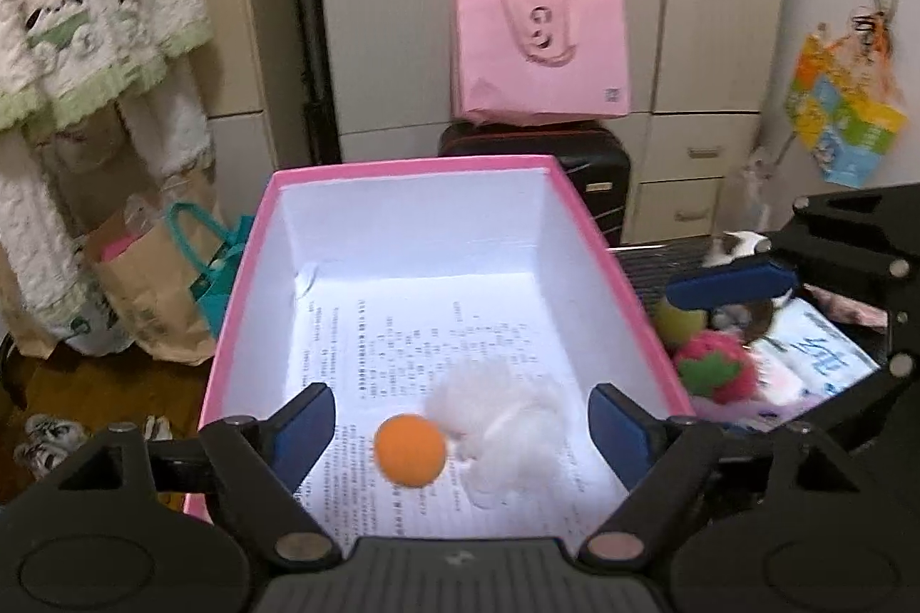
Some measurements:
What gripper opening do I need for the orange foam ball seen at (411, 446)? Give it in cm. 4.0 cm.
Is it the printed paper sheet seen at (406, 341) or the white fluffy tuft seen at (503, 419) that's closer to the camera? The white fluffy tuft.
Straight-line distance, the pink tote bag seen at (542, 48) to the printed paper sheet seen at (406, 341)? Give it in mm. 694 mm.
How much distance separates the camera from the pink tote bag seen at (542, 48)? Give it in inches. 34.8 in.
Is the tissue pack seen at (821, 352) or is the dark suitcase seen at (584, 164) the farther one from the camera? The dark suitcase.
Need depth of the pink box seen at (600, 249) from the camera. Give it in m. 0.295 m.
